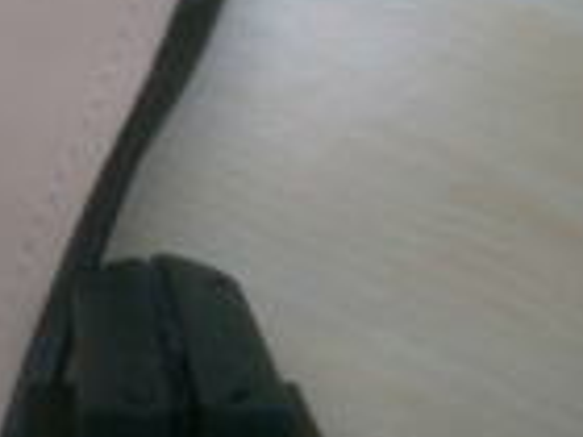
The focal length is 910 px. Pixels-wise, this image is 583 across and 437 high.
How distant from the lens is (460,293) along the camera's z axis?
142 mm

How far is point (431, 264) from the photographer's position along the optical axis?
140mm

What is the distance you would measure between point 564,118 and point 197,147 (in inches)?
2.03

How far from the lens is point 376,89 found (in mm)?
135

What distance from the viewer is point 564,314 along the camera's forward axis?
145 mm

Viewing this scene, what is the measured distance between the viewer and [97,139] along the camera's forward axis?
12.4 cm

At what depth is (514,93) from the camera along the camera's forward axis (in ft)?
0.46

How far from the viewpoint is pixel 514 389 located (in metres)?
0.14

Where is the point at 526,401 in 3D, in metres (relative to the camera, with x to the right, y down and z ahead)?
(0.034, 0.028, 0.146)

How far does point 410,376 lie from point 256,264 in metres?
0.03

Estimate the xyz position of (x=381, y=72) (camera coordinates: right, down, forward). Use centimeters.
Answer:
(1.2, -2.0, 13.5)

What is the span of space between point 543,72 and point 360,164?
2.8 cm

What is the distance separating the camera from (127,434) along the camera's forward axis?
0.08 m

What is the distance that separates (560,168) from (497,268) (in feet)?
0.05

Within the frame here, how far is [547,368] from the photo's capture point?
5.74 inches

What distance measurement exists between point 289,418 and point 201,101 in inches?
2.49

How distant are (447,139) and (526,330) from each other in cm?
3.1

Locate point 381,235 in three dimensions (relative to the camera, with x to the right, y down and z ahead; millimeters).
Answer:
(12, 3, 138)
